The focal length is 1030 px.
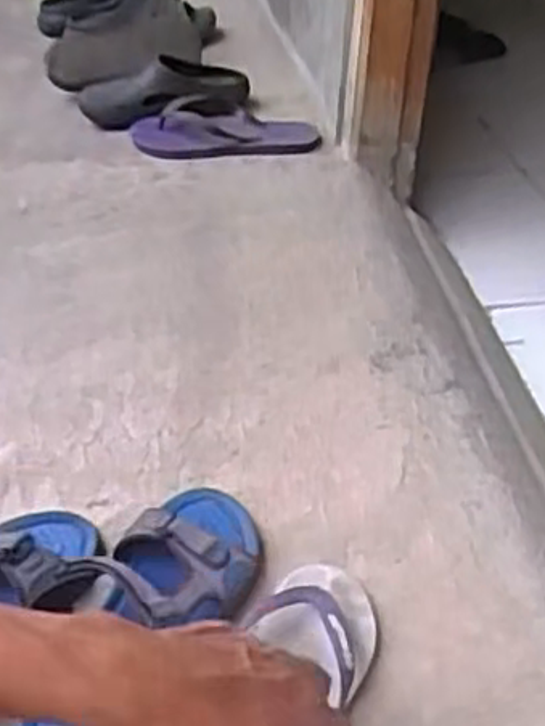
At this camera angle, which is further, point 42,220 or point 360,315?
point 42,220

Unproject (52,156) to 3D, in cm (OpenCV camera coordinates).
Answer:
(-32.1, -30.2, 154.7)

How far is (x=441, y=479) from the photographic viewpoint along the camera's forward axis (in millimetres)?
986

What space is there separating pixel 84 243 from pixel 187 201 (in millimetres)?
156

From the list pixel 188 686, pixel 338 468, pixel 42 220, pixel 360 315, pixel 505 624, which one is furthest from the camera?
pixel 42 220

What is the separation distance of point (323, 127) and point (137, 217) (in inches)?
12.17

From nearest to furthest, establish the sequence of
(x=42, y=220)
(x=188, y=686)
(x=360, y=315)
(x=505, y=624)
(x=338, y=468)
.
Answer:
(x=188, y=686) < (x=505, y=624) < (x=338, y=468) < (x=360, y=315) < (x=42, y=220)

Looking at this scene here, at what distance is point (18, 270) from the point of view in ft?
4.252

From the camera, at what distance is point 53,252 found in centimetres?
130.3

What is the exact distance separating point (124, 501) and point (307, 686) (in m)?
0.542

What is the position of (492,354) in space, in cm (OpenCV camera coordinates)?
(28.7, -1.1, 133.2)

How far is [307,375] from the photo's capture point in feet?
3.669

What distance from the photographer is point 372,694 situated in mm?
812

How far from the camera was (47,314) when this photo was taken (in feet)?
4.124

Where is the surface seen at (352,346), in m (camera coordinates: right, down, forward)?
(0.090, -0.019, 1.153)

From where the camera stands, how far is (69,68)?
5.368ft

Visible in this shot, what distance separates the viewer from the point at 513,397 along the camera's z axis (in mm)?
1267

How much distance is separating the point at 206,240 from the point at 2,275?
0.254m

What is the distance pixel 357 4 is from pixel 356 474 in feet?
2.465

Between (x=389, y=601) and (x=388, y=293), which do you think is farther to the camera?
(x=388, y=293)

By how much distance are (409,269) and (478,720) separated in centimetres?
63.9

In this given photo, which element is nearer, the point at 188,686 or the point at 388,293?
the point at 188,686

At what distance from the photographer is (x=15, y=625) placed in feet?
1.279
